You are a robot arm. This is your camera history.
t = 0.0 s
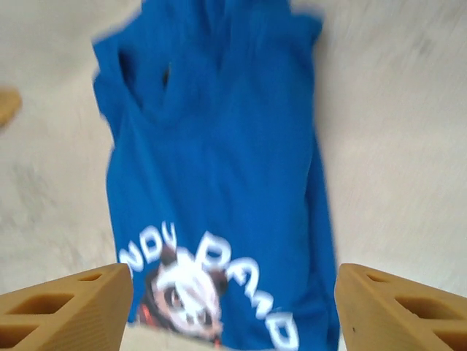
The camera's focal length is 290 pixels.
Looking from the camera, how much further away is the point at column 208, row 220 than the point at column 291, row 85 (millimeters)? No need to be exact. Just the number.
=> 41
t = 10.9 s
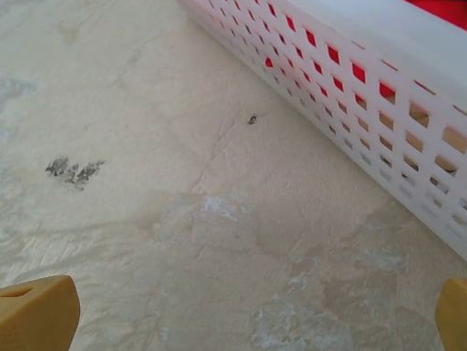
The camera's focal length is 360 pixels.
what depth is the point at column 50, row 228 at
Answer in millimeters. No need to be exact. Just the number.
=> 176
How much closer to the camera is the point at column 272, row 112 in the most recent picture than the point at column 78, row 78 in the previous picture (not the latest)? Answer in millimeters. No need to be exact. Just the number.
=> 175
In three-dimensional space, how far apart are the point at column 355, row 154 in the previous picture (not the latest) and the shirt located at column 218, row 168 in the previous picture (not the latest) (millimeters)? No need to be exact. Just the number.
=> 99
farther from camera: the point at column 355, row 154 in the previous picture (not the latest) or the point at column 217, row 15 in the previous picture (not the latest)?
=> point at column 217, row 15 in the previous picture (not the latest)
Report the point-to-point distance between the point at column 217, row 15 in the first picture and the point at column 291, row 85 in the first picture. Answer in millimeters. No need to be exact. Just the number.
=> 100
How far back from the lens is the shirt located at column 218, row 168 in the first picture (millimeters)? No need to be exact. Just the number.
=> 220
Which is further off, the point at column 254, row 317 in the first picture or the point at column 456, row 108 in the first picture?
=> point at column 254, row 317 in the first picture
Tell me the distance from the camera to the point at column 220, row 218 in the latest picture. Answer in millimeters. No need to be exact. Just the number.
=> 165
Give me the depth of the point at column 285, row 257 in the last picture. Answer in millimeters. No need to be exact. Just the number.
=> 151
